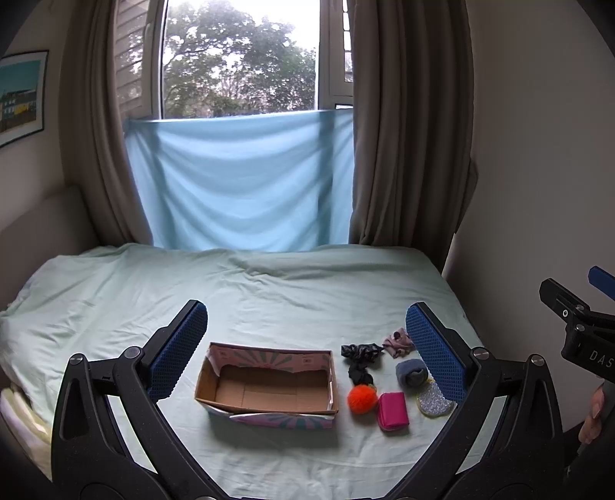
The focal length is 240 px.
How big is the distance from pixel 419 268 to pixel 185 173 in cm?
112.5

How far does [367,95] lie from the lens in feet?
2.41

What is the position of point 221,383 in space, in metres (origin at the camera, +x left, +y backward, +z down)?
(0.208, -0.473, 0.357)

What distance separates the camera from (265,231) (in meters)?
1.15

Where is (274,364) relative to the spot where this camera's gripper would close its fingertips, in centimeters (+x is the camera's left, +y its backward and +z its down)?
(7.4, -37.0, 26.3)

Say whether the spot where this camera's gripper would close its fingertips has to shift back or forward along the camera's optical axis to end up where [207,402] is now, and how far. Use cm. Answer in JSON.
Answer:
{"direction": "forward", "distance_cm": 21.9}

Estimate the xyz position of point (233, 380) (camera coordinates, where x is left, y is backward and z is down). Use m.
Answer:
(0.177, -0.485, 0.349)

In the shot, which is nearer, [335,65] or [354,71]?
[354,71]

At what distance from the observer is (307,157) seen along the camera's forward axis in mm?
1006

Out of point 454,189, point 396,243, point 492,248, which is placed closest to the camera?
point 492,248

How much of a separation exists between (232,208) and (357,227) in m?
0.59

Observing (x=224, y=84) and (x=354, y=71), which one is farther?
(x=224, y=84)

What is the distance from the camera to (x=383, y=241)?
39.43 inches

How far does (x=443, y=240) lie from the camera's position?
0.98 meters

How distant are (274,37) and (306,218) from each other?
0.94 meters

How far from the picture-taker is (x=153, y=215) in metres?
1.09

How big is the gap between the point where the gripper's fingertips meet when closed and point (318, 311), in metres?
0.61

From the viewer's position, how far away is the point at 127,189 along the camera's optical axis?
900mm

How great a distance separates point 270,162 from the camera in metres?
1.00

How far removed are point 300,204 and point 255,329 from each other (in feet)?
2.10

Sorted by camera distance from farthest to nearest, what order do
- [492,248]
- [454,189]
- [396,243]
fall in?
[396,243] > [454,189] > [492,248]

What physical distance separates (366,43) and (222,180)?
0.86 m

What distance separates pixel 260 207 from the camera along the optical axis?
1.10 metres

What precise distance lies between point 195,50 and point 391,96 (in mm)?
983

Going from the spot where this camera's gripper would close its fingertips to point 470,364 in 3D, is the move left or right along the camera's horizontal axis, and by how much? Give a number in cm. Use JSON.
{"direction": "right", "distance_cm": 6.0}

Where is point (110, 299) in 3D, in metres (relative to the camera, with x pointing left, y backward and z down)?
(0.765, -0.665, 0.239)

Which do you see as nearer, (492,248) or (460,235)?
(492,248)
